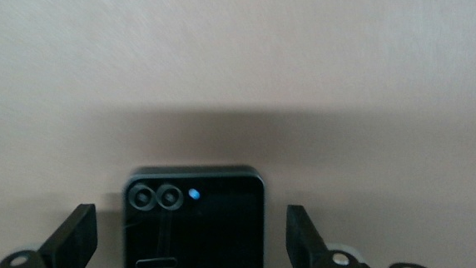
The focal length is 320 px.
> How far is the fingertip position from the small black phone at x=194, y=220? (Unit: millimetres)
roughly 4 mm
